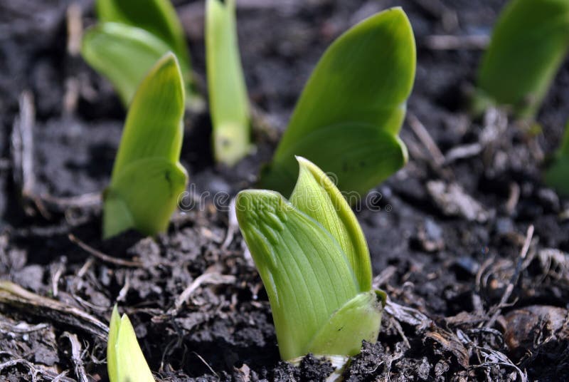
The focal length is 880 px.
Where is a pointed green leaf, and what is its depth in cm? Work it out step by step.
Location: (352, 107)
Opposite edges: (285, 193), (405, 13)
Span in pixels = √((405 − 285)² + (193 − 13)²) = 216 px
Actual span ≈ 6.3 cm
Depth = focal length × actual span / span in pixels = 880 × 6.3 / 216 = 25.7 cm
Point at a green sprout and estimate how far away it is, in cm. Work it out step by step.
Location: (312, 266)
Opposite edges: (296, 158), (345, 359)
Span in pixels = √((345 − 296)² + (359 − 158)²) = 207 px
Actual span ≈ 5.4 cm
Depth = focal length × actual span / span in pixels = 880 × 5.4 / 207 = 23.0 cm
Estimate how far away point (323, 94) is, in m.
0.261
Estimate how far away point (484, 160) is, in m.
0.326
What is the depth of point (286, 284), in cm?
23.0
